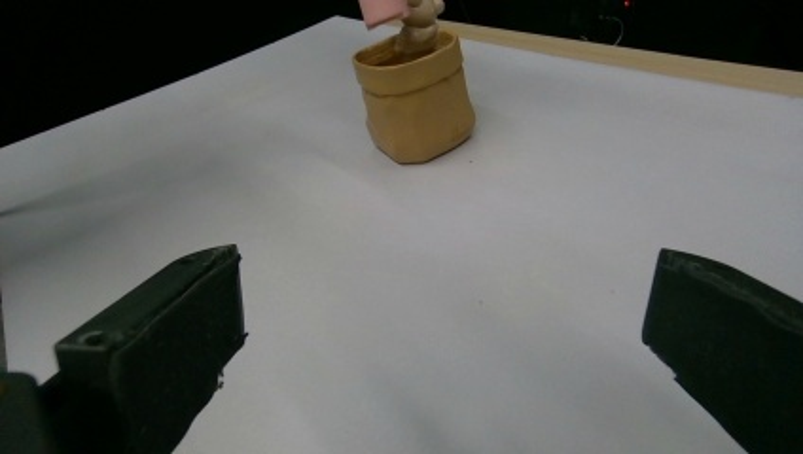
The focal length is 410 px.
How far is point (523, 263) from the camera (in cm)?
22.5
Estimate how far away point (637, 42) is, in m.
1.50
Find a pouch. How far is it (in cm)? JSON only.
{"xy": [417, 93], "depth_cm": 27.9}
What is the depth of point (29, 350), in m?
0.24
